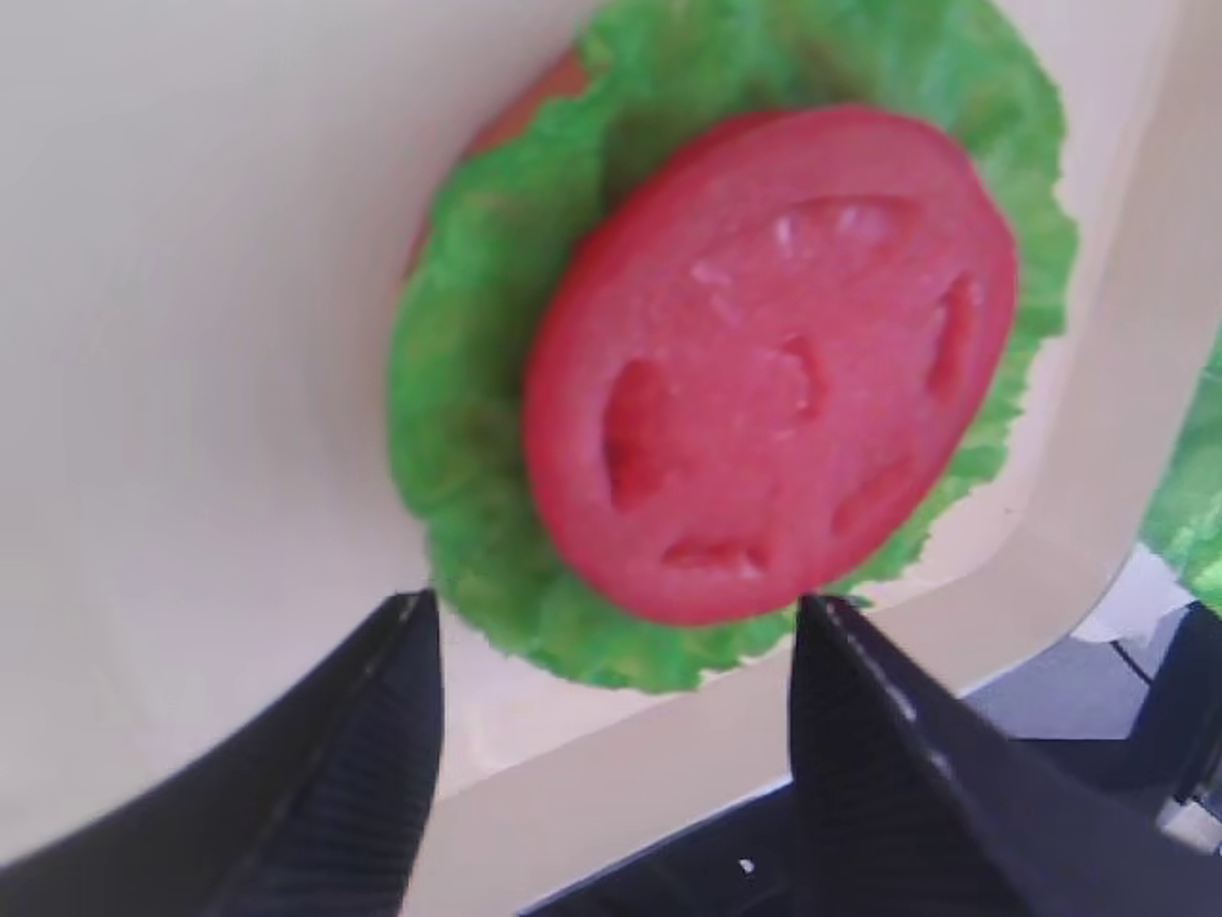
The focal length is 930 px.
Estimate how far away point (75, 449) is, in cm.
11.9
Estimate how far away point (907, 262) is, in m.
0.130
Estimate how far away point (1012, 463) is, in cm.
23.4
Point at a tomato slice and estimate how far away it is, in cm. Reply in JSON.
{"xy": [770, 344], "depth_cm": 12.7}
